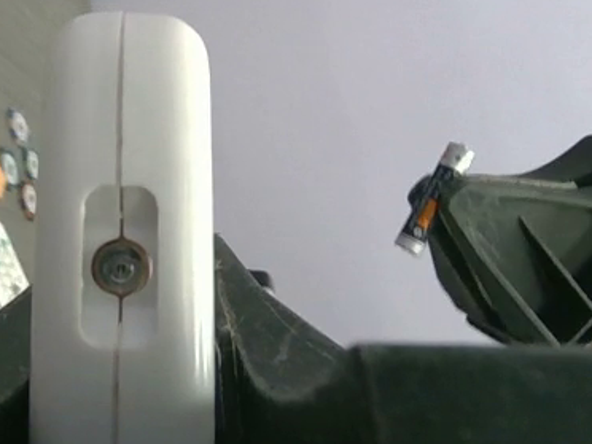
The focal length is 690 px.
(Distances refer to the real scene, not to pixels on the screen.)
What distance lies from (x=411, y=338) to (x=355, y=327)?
2.57 inches

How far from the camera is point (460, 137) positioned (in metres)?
0.929

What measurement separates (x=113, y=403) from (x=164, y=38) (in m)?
0.037

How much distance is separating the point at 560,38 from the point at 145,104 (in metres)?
0.975

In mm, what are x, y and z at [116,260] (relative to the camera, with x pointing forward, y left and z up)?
(65, 17, -4)

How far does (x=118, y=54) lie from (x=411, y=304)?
2.763 feet

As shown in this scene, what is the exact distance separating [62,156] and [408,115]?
35.30 inches

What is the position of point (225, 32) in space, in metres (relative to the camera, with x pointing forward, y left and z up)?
(0.970, 0.102, 0.272)

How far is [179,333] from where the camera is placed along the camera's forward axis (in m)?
0.065

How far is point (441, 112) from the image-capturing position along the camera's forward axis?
0.936 metres

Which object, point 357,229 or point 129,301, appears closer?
point 129,301

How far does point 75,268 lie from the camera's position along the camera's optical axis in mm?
65

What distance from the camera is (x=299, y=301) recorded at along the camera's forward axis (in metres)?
0.893

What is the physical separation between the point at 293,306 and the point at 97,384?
835mm

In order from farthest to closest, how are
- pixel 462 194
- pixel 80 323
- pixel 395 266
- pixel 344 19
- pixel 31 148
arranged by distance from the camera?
1. pixel 344 19
2. pixel 395 266
3. pixel 31 148
4. pixel 462 194
5. pixel 80 323

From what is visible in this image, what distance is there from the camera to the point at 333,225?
0.911 meters

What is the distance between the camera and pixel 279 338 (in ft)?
0.300

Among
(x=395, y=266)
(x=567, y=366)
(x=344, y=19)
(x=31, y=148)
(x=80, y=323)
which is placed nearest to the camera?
(x=567, y=366)

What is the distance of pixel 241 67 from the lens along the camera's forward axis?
95.7 cm

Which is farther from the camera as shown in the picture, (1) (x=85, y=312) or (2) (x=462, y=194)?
(2) (x=462, y=194)

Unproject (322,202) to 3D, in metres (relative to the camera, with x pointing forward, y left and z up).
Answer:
(0.917, -0.030, 0.026)

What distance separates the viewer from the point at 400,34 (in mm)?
959

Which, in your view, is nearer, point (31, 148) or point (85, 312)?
point (85, 312)
